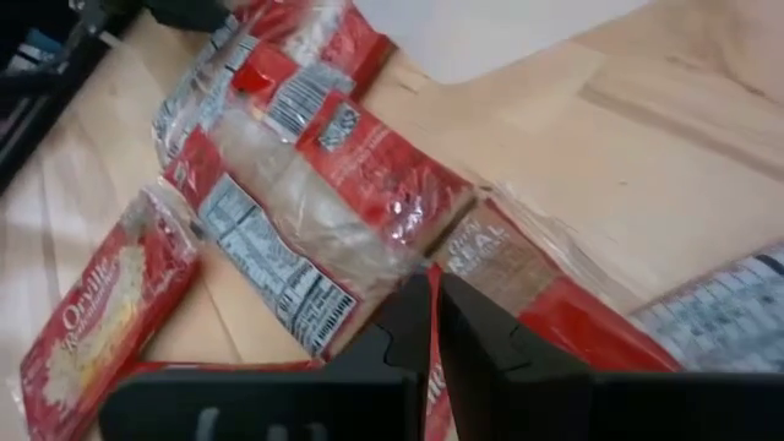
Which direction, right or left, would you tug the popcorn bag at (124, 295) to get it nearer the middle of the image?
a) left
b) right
b) right

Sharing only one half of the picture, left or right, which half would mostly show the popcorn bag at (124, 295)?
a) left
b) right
a) left

